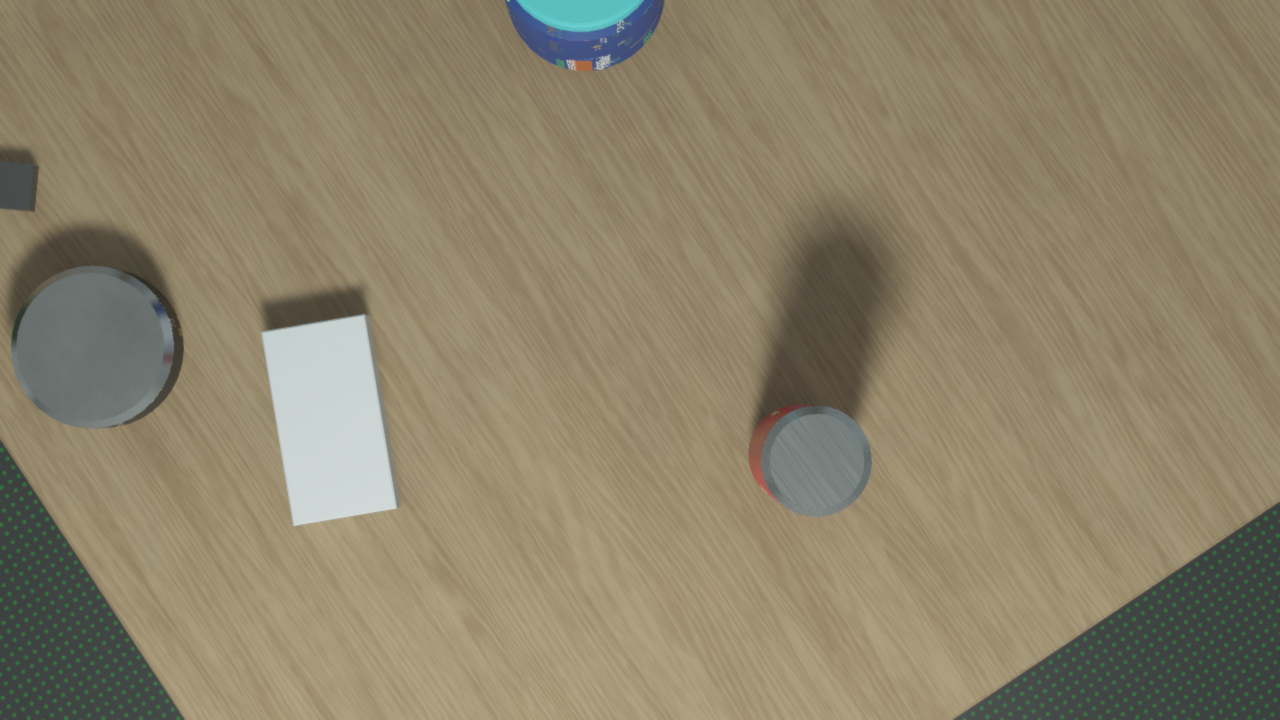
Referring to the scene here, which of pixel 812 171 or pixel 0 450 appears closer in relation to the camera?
pixel 812 171

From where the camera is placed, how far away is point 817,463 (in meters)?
1.07

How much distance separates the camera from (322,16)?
1.21 m

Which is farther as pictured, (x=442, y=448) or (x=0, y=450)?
(x=0, y=450)

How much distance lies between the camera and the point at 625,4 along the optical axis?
42.46 inches

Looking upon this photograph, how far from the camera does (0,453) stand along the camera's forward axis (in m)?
2.03

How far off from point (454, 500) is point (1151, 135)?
0.42 metres

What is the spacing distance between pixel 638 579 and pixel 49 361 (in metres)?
0.33

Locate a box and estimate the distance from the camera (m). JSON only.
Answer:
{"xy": [331, 419], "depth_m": 1.177}

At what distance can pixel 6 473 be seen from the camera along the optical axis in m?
2.03

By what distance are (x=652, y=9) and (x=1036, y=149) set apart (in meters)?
0.23

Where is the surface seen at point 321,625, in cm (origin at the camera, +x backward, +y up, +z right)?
(-119.8, -14.2, -17.0)

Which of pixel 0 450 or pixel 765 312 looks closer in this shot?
pixel 765 312

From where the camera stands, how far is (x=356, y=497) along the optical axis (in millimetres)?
1176

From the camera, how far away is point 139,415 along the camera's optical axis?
117.8 cm

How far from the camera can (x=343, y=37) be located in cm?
120.4

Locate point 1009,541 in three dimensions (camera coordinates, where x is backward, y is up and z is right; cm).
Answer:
(-119.9, -9.7, 19.8)

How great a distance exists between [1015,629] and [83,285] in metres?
0.52
